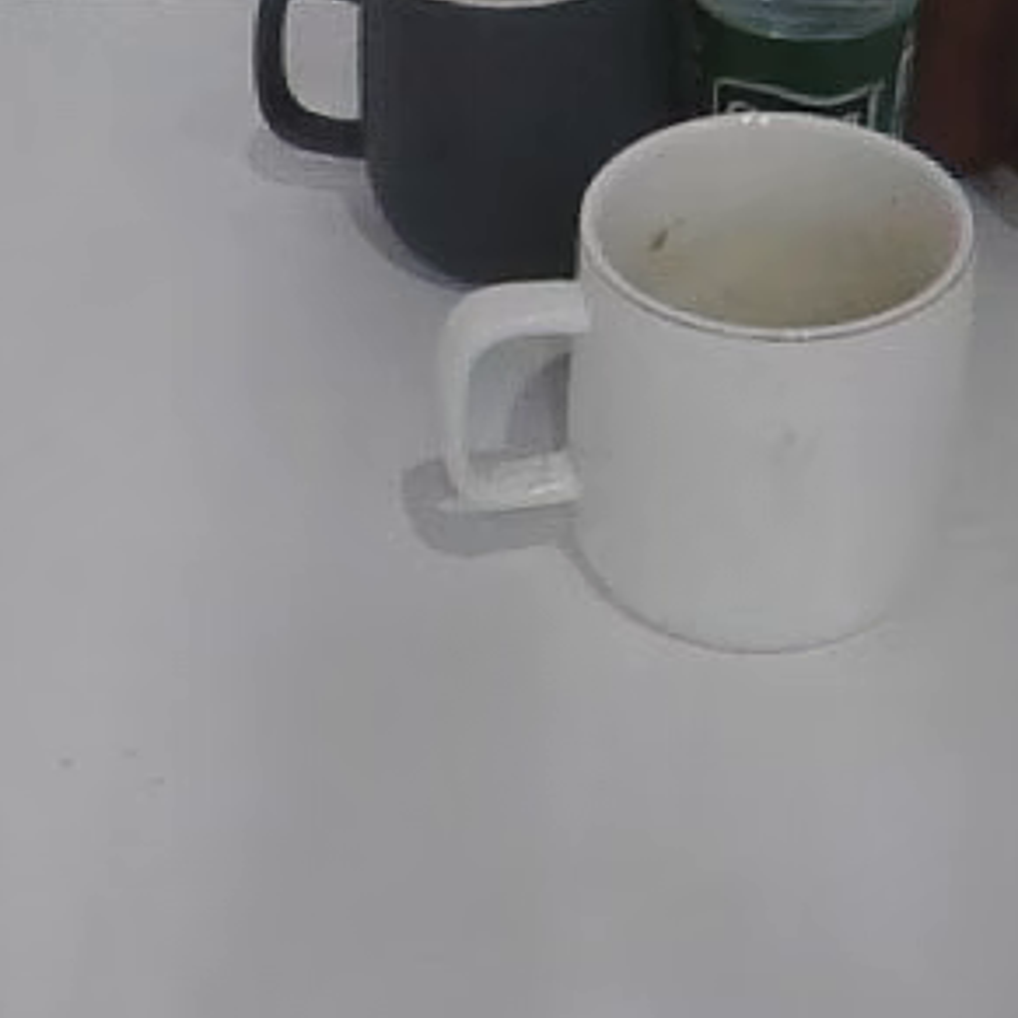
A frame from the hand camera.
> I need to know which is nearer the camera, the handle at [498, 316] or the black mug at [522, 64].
Going with the handle.
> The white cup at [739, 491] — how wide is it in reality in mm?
That'd be about 111 millimetres.
